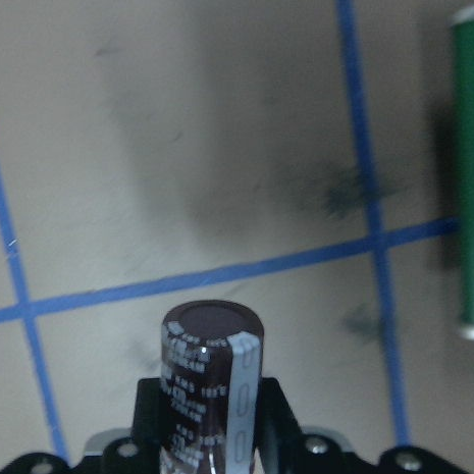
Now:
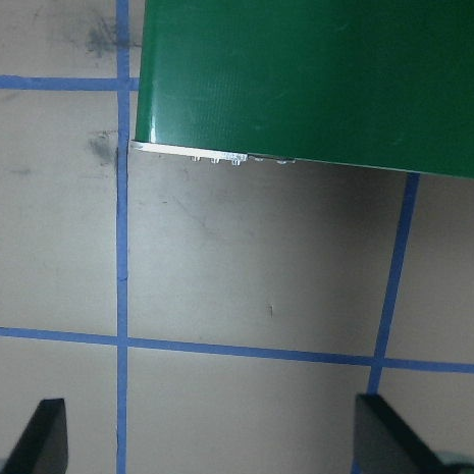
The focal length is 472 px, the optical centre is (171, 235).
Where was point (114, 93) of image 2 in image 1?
[367, 254]
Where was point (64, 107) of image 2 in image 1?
[307, 286]
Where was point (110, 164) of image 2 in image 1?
[374, 340]
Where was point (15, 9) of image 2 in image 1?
[228, 188]
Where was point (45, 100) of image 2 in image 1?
[280, 283]
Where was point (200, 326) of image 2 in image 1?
out of view
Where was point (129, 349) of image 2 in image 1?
out of view
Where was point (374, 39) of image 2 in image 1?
out of view
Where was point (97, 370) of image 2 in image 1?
out of view
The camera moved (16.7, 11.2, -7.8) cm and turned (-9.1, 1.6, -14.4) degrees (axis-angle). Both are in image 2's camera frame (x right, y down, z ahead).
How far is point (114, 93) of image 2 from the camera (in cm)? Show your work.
Match in image 1: (367, 254)
Lens distortion: small
Corrected for the turn = (367, 254) rotated by (9.1, -1.6, 14.4) degrees = (350, 226)
Disparity in x = 350 - 114 = 236 px
Pixels from centre = 350 - 171 = 179 px
Depth = (focal length * move right - pixels from centre * move ahead) / disparity = (472 * 16.7 - 179 * (-7.8)) / 236 = (7882.4 - (-1396.2)) / 236 = 9278.6 / 236 = 39.3 cm
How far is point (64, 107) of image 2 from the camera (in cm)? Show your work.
Match in image 1: (307, 286)
Lens distortion: small
Corrected for the turn = (307, 286) rotated by (9.1, -1.6, 14.4) degrees = (284, 242)
Disparity in x = 284 - 64 = 220 px
Pixels from centre = 284 - 171 = 113 px
Depth = (focal length * move right - pixels from centre * move ahead) / disparity = (472 * 16.7 - 113 * (-7.8)) / 220 = (7882.4 - (-881.4)) / 220 = 8763.8 / 220 = 39.8 cm
